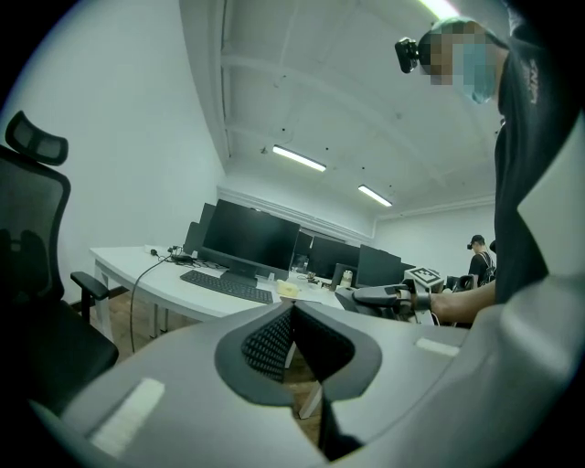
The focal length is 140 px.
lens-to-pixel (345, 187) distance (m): 4.10
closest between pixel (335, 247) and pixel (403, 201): pixel (335, 247)
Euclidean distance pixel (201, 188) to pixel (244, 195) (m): 1.22
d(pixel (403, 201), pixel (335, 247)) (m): 4.13
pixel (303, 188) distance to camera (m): 4.04
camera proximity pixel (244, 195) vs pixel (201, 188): pixel (201, 188)
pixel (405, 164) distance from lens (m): 2.50
